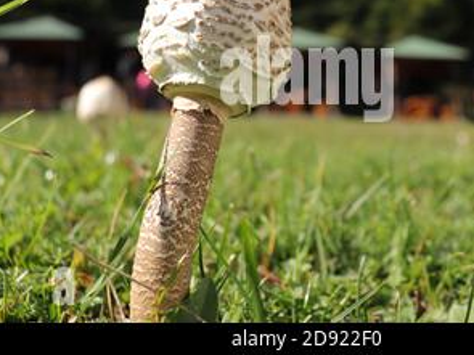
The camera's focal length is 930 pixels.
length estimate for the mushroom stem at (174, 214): 0.094m
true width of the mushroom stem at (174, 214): 0.023m
